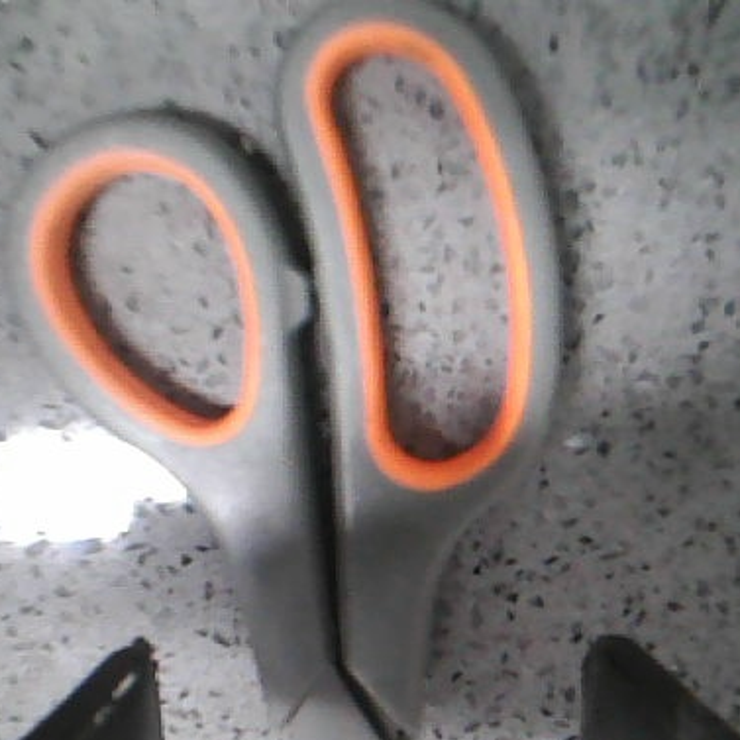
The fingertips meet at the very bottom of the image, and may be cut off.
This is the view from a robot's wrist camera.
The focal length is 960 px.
Estimate the left/right move needed to align the gripper with the scissors. I need it in meters. 0.006 left
What left-right shift would put the TCP in line with the handle at (405, 505)? I need it in meters. 0.005 right
How much does the wrist need to advance for the fingertips to be even with the handle at (405, 505)? I need it in meters. Digits only. 0.029
For the gripper to line up with the handle at (405, 505), what vertical move in the gripper's frame is needed? I need it in meters. 0.014 up
How far away along the pointing direction is the scissors from the gripper fingertips? I need it in meters. Digits only. 0.031
